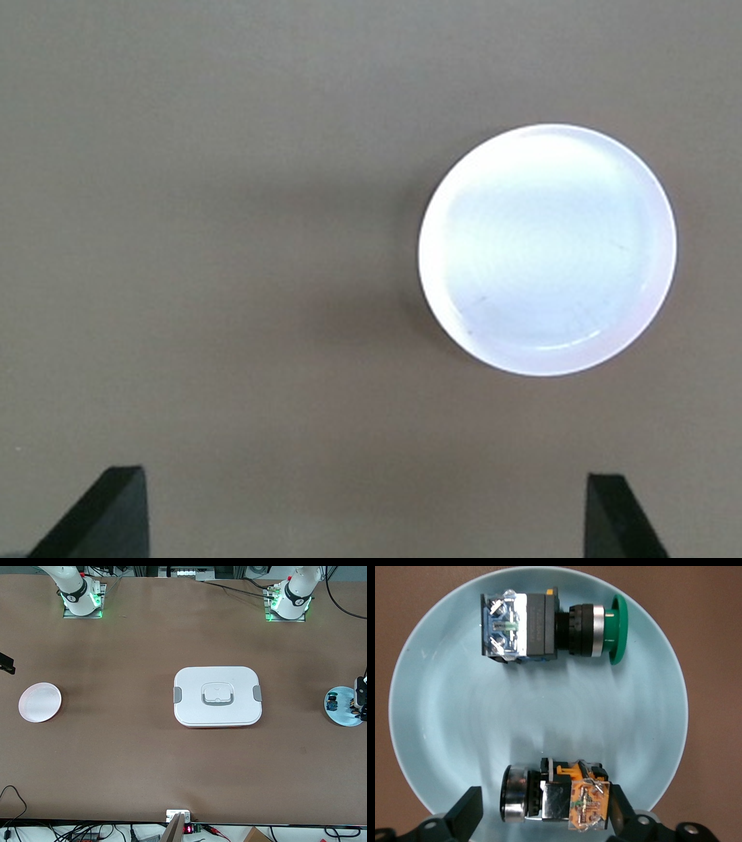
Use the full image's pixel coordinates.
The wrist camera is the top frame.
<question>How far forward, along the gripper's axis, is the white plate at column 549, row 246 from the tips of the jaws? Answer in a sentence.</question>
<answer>The approach-axis offset between the TCP and the white plate at column 549, row 246 is 38.8 cm.</answer>
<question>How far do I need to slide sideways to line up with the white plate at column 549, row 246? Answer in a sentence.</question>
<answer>The side-to-side move that centers the gripper on the white plate at column 549, row 246 is 10.8 cm to the right.</answer>
